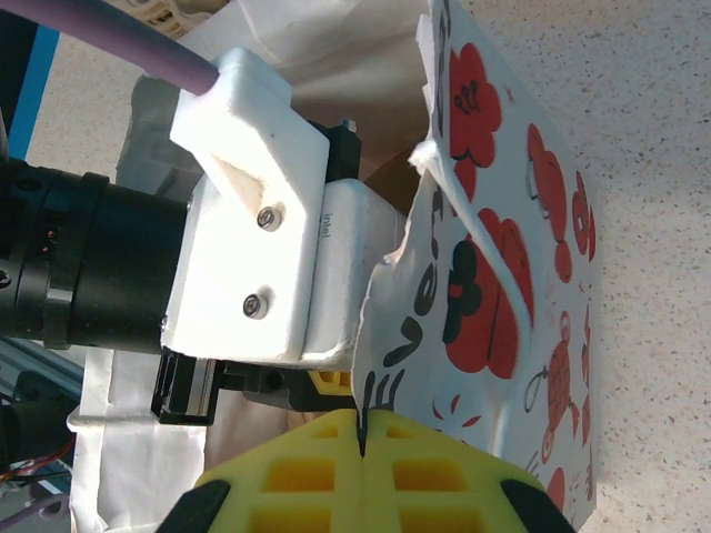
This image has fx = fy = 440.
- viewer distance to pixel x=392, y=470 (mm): 67
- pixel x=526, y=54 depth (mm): 354
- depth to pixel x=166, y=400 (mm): 136
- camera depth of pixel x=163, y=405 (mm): 137
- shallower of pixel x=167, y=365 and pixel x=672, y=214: pixel x=167, y=365
